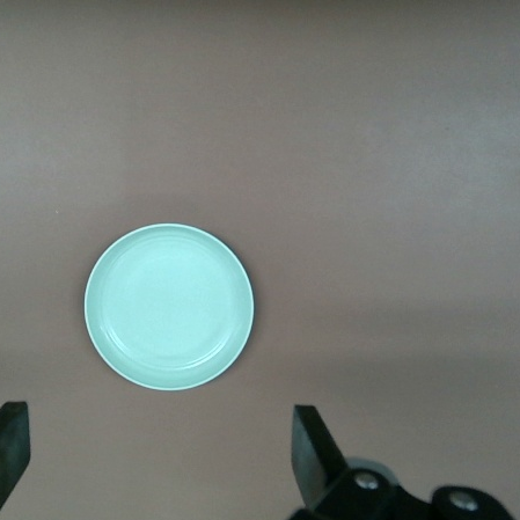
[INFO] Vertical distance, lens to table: 53.9 centimeters
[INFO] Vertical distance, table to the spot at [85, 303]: 2.5 centimeters
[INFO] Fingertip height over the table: 38.1 centimeters
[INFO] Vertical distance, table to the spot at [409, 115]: 0.0 centimeters
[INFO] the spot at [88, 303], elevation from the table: 2.3 centimeters
